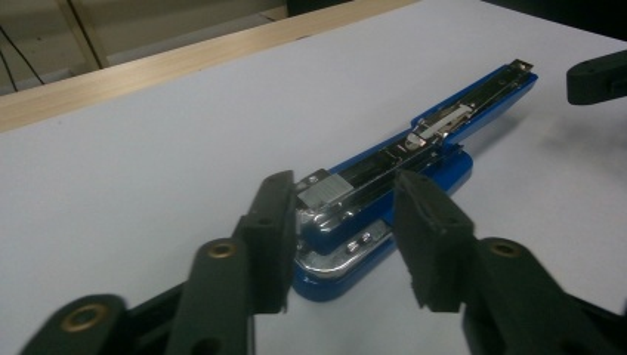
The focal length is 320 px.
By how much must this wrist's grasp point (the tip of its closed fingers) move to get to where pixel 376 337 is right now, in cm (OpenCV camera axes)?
(1.6, 5.9, 1.8)

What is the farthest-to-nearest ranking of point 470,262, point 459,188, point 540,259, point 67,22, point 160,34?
point 160,34, point 67,22, point 459,188, point 540,259, point 470,262

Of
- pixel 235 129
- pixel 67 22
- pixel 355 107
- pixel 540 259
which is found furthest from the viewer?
pixel 67 22

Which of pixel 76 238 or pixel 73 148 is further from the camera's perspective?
pixel 73 148

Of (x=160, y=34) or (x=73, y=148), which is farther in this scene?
(x=160, y=34)

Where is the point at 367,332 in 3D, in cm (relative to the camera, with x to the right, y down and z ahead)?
(2.2, 6.4, 13.3)

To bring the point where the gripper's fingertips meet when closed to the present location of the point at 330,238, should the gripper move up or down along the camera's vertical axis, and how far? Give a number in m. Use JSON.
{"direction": "down", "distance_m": 0.019}

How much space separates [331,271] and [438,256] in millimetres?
70

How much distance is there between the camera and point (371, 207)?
153 mm

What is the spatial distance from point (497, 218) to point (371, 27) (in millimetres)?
269

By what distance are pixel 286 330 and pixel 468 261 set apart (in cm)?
8.8

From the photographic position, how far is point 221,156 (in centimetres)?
20.5

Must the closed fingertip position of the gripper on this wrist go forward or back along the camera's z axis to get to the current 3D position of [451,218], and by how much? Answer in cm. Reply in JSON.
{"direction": "back", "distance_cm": 3.8}

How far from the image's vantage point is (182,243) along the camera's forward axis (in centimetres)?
15.9

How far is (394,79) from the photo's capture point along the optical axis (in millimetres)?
281

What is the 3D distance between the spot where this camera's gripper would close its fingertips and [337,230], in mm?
32

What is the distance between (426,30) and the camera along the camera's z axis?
14.12 inches

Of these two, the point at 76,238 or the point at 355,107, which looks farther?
the point at 355,107

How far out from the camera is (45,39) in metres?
1.020

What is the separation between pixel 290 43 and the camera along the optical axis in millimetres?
323

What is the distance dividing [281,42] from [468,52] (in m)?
0.204

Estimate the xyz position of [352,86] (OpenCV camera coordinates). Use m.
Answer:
(0.033, -0.077, 0.270)

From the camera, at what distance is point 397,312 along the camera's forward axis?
0.139 meters

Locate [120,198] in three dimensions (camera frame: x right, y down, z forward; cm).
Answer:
(-10.8, 1.2, 17.8)

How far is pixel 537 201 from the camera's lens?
0.615 feet

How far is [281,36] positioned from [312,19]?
0.214 feet

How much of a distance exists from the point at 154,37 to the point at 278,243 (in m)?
1.449
